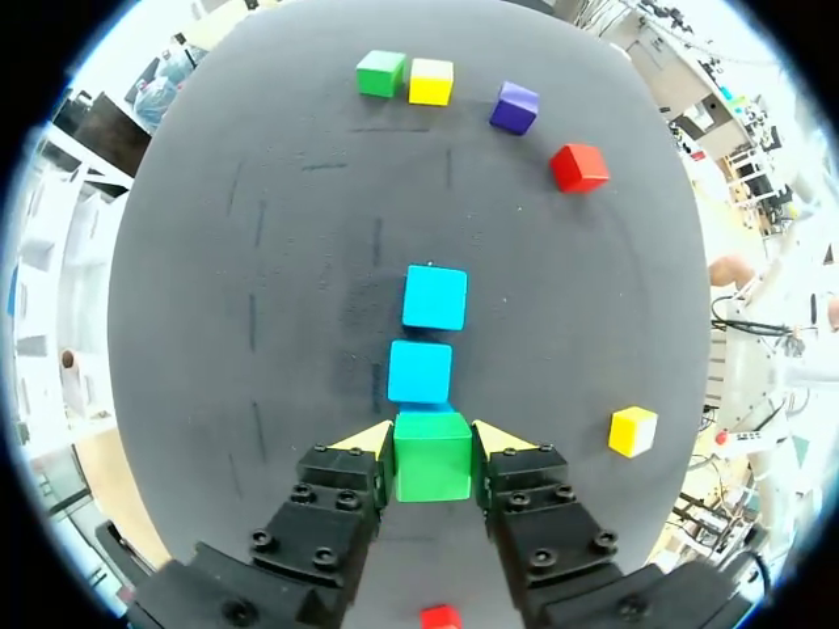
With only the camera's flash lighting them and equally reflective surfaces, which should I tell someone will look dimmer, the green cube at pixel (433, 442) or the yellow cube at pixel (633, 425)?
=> The yellow cube.
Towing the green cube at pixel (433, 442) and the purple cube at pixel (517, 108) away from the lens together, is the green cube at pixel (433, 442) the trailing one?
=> Yes.
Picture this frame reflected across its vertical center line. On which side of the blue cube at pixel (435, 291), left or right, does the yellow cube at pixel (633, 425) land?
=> Left.
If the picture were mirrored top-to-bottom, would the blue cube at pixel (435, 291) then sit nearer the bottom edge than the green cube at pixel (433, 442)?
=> Yes.
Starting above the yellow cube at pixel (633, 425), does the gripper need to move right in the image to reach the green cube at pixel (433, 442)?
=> No.
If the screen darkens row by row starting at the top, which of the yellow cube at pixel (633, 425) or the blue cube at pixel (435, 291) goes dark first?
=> The blue cube.
